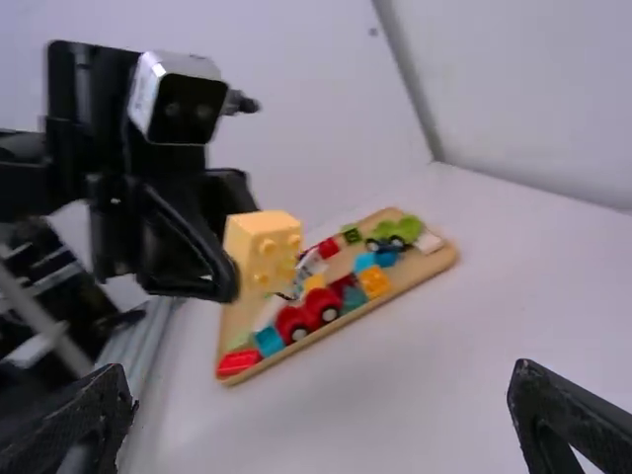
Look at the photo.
Prompt: what sideways move puts the gripper in line with the block at column 263, row 250? Reply in plain English.
Response: Estimate: 0.026 m to the left.

Prompt: Advance the TCP 0.2 m along its approach direction: would it remain short of the block at column 263, row 250?
Response: no

